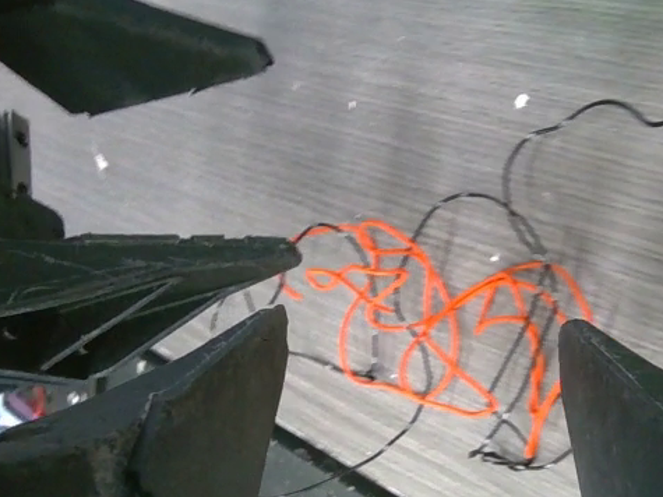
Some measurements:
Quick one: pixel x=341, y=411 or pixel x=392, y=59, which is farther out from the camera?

pixel x=341, y=411

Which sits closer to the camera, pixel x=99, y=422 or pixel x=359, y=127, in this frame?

pixel x=99, y=422

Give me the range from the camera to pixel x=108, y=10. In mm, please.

193 mm

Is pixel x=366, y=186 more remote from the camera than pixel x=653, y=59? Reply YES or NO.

YES

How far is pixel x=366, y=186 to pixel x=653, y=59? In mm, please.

130 mm

